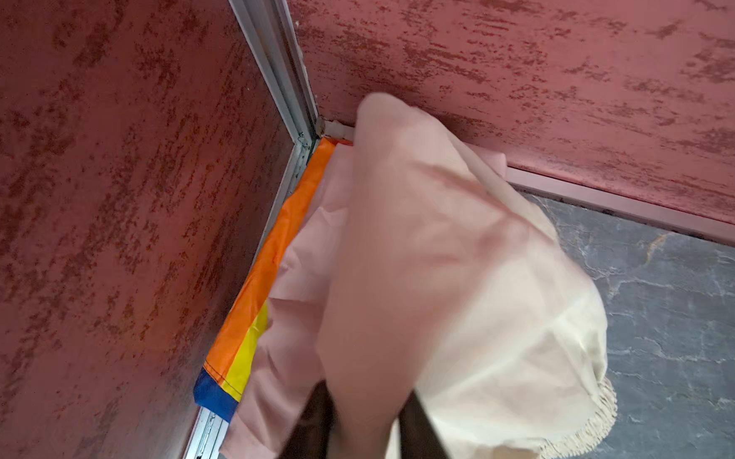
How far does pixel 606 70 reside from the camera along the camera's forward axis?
23.0 centimetres

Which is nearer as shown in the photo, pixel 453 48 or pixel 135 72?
pixel 135 72

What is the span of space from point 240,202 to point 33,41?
204 millimetres

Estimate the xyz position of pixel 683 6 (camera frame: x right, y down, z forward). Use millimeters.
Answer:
(196, -129, 180)

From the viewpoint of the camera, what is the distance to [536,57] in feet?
0.776

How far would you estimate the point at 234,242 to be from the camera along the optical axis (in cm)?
33.3

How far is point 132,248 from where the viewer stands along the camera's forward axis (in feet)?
0.649

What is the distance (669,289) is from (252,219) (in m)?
0.502

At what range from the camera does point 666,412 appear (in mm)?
297

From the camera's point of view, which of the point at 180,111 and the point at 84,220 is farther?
the point at 180,111

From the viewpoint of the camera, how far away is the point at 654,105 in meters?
0.245

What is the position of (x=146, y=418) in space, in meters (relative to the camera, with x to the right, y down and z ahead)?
(-0.203, 0.162, 0.252)

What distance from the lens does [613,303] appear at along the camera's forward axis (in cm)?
32.5

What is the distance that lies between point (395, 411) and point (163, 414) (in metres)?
0.313

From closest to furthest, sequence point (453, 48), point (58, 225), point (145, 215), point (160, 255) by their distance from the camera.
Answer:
point (58, 225), point (145, 215), point (160, 255), point (453, 48)

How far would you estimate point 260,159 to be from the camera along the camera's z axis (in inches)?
13.60

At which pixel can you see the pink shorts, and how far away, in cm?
(295, 332), 23.5 cm

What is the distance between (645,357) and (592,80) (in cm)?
28.2
